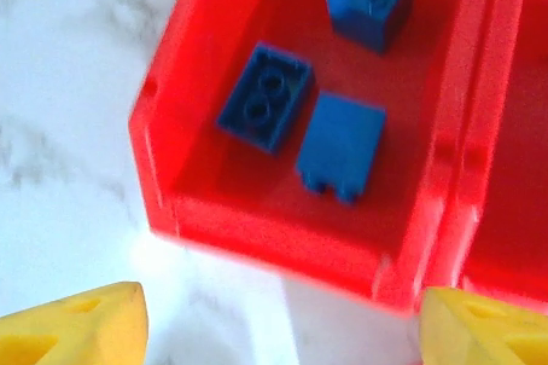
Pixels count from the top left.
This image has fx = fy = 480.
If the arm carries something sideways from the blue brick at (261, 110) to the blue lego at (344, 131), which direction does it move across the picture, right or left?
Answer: right
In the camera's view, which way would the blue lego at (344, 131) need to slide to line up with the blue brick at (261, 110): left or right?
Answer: left
